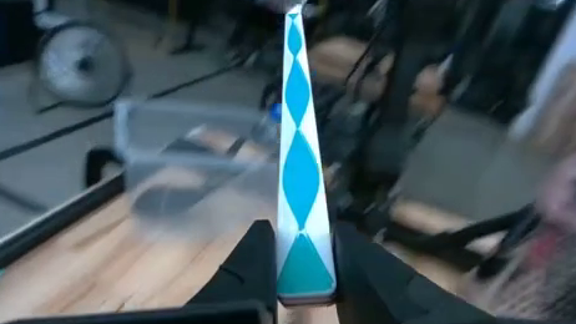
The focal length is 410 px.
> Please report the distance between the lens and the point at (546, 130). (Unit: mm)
4333 mm
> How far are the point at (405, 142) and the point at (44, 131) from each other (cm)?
240.6 cm
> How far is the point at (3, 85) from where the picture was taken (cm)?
277.6 cm
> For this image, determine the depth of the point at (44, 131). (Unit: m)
2.389 m
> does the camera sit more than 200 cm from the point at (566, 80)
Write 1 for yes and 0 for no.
1
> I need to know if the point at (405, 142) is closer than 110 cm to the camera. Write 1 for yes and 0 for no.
1
